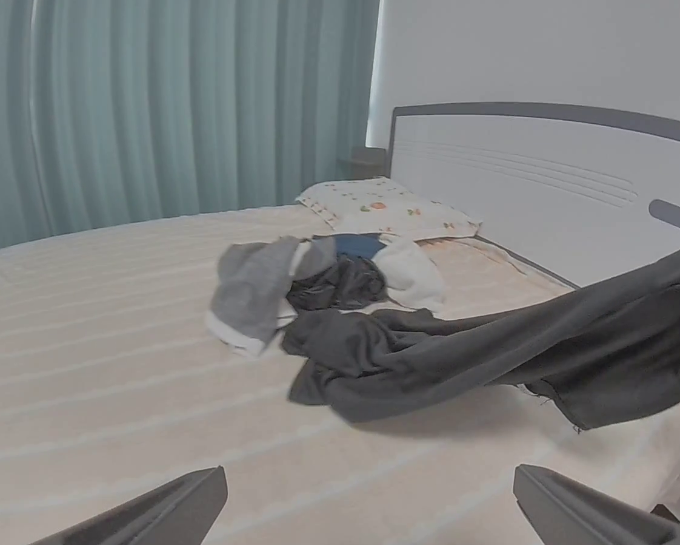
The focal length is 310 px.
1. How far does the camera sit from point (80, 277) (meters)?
0.68 metres.
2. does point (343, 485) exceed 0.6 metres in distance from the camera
No.
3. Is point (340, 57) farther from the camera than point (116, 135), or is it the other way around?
Point (340, 57).
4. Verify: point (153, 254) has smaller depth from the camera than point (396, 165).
Yes.
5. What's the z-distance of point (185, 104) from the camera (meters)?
1.36 metres.
